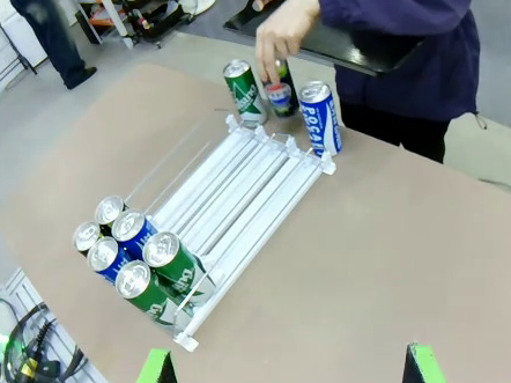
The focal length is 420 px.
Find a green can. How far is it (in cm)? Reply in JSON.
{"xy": [238, 74], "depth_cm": 70.0}
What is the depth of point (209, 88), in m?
0.90
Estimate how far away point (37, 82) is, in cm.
304.8
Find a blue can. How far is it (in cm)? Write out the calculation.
Location: (316, 96)
Edge pixels: (305, 122), (336, 115)
Apparent size = √((336 − 305)² + (122 − 115)²) = 32 px
Physical size ≈ 5.0 cm
Depth = focal length × physical size / apparent size = 420 × 5.0 / 32 = 65.6 cm
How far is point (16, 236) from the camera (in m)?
0.80
